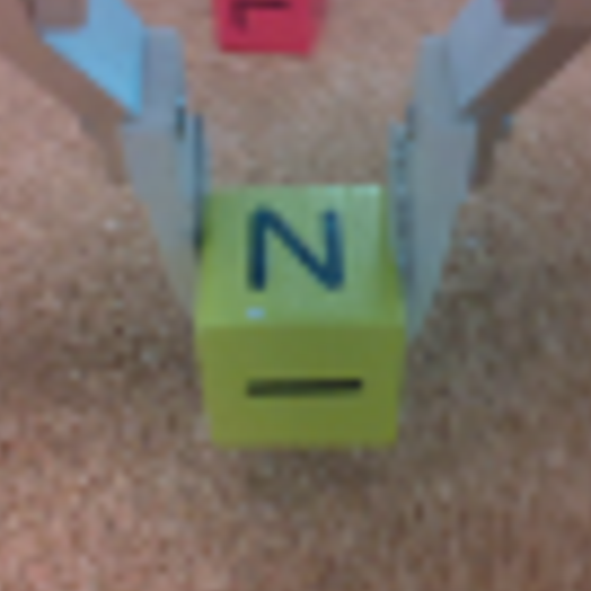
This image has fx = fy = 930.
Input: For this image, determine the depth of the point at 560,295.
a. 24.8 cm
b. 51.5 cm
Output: a.
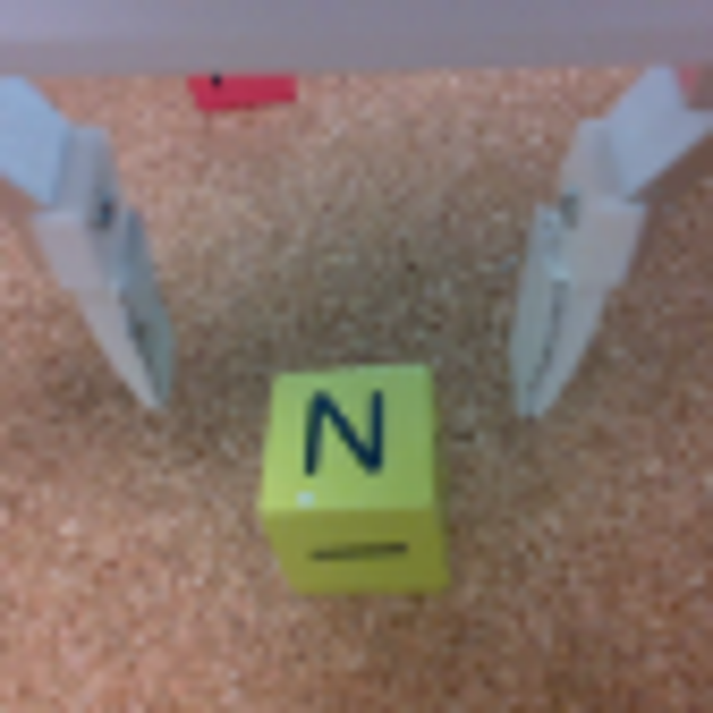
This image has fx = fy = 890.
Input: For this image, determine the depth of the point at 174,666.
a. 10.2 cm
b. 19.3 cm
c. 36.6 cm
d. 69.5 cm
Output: b.
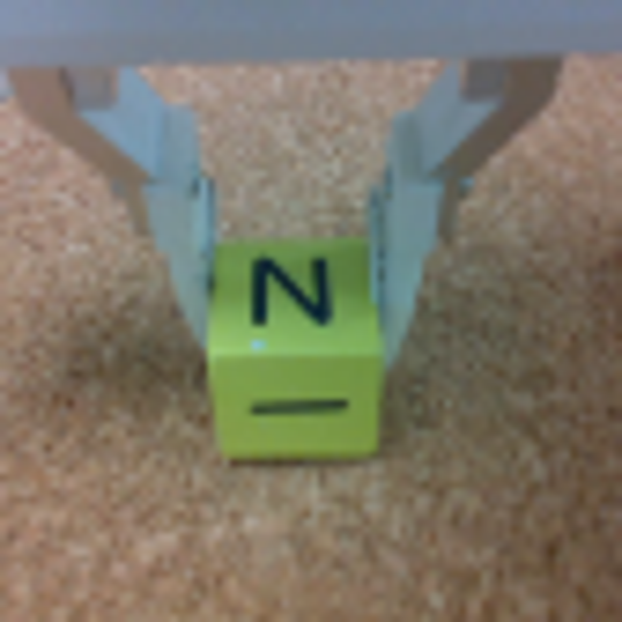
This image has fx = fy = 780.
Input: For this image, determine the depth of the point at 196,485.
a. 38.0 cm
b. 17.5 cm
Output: b.
